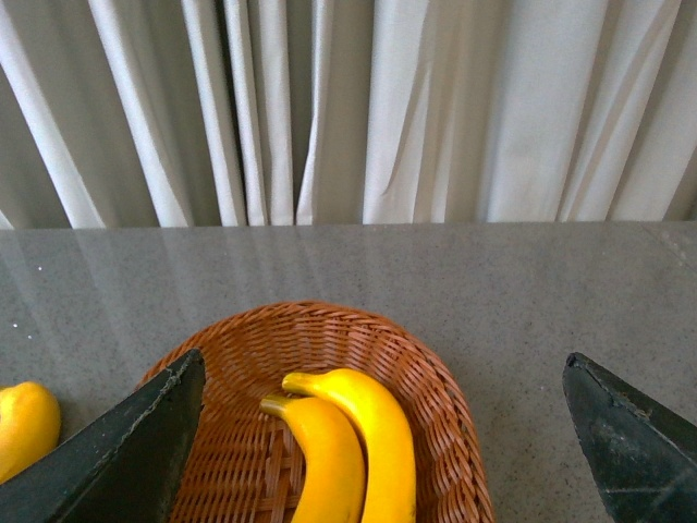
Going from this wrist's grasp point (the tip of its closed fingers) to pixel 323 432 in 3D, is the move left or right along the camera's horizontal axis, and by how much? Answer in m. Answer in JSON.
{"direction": "left", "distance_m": 0.025}

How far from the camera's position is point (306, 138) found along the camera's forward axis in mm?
580

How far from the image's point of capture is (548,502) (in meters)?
0.298

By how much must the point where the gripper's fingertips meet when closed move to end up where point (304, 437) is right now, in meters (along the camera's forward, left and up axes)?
(0.199, 0.038, -0.096)

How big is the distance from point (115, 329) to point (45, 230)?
0.307m

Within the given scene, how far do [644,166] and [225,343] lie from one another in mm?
583

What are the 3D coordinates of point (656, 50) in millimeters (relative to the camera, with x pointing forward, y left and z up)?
(482, -345, 242)

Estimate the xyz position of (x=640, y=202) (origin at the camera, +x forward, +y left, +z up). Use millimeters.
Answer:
(612, -416, 92)

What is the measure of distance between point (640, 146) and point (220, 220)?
1.974ft

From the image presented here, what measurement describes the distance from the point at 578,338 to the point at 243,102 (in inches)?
18.37

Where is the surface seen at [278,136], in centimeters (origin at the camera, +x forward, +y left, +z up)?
(56.4, 9.2, 16.9)

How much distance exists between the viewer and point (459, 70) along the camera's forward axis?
518 mm

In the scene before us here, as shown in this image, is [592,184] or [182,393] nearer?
[182,393]

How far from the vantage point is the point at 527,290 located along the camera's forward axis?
0.499 m

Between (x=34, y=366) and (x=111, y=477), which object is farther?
(x=34, y=366)

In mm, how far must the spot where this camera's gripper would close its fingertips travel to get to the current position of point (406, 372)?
250

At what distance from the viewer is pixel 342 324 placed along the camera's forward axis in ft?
1.222

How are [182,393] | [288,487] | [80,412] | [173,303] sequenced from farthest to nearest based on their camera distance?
1. [173,303]
2. [80,412]
3. [288,487]
4. [182,393]

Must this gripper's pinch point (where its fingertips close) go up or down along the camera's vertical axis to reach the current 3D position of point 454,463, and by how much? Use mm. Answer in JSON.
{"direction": "down", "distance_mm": 100}

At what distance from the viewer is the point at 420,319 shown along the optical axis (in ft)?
1.516

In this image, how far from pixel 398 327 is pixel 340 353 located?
6.0 centimetres

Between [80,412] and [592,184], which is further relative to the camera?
[592,184]

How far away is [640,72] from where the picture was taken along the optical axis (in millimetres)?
496

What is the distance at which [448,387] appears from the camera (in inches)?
11.90

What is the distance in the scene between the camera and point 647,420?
0.075 metres

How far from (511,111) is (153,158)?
0.479 meters

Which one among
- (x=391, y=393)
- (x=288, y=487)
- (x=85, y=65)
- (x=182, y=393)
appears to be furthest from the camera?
(x=85, y=65)
